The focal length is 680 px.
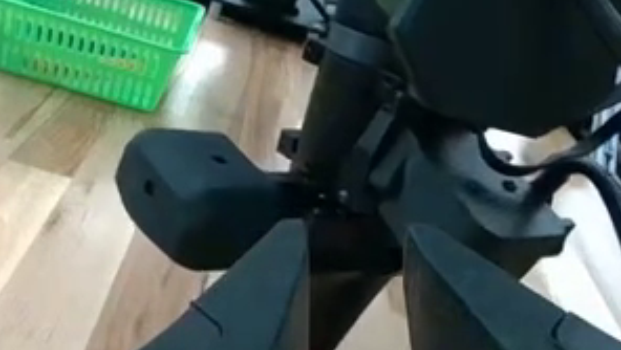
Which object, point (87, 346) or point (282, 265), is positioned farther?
point (87, 346)

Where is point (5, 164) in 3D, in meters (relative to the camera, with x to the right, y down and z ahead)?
(-0.171, -0.006, 0.379)

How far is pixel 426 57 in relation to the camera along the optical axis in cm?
17.3

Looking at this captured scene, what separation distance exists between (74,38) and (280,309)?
0.414 m

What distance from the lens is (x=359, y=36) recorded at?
0.817 feet

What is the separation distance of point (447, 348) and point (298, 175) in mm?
187

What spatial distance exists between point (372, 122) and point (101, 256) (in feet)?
0.543

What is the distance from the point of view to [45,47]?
1.474ft

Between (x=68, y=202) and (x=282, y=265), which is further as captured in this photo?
(x=68, y=202)

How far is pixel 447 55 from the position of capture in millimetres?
174

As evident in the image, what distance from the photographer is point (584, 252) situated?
51.6 cm

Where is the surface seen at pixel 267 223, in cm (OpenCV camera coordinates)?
(-1.6, 1.7, 25.1)

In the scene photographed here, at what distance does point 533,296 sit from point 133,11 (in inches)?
20.58

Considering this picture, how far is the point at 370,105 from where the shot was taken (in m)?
0.255

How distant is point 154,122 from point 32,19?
10.4cm

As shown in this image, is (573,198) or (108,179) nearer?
(108,179)

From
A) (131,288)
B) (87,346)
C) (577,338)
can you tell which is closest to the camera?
(577,338)

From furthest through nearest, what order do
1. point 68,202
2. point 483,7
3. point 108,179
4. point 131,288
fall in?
point 108,179
point 68,202
point 131,288
point 483,7

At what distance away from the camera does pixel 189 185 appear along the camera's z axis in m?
0.229

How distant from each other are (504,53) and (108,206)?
0.859 feet

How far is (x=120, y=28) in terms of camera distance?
556 mm

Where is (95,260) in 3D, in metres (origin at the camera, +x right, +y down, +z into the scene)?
(-0.106, 0.042, 0.338)

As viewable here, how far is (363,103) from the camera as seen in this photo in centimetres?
25.5
